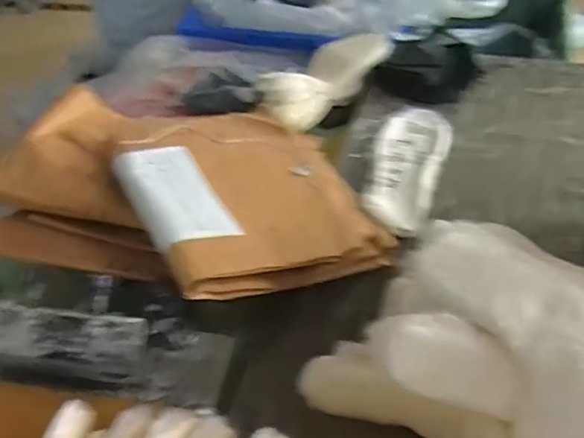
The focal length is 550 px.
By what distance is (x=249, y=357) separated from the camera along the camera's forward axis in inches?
24.42

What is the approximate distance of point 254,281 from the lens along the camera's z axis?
1.976 ft

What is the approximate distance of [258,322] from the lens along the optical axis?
63.2 centimetres

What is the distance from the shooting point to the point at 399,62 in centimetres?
99.2

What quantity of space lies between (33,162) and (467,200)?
604 mm

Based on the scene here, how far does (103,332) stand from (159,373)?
9.8cm

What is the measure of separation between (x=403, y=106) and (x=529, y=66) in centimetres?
29.4

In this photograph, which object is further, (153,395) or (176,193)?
(176,193)

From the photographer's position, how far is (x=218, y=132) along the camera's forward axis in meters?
0.828

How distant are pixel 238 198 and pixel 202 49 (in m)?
0.586

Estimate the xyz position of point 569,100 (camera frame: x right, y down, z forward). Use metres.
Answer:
(0.468, -0.199, 0.922)

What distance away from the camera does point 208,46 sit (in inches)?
46.18

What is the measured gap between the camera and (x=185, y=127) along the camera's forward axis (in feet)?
2.766

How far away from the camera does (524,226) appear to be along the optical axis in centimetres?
73.9

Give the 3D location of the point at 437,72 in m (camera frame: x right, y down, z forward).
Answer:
(0.254, -0.256, 0.955)

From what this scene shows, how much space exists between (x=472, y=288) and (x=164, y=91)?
75.5 cm

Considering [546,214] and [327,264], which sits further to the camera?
[546,214]

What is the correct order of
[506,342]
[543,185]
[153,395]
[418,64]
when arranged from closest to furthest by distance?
[506,342]
[153,395]
[543,185]
[418,64]

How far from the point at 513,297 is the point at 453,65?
24.91 inches

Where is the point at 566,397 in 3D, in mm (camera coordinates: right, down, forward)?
(187, 122, 373)

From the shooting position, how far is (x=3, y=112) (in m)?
1.582

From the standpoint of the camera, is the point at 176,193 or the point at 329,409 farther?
the point at 176,193

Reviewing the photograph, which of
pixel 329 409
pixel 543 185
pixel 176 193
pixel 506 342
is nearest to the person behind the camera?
pixel 506 342
